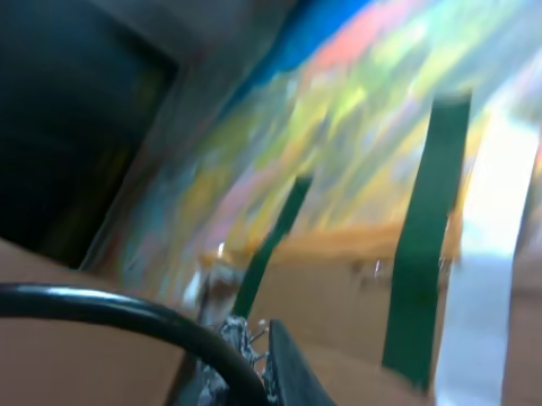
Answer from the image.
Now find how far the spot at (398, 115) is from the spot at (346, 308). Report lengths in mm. 260 mm.
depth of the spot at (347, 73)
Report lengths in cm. 63.4 cm.
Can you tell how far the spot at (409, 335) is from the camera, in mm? 321 mm.
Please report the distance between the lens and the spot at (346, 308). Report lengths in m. 0.389 m.
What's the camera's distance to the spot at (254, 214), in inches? 25.5 in.
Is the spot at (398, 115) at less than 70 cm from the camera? Yes.
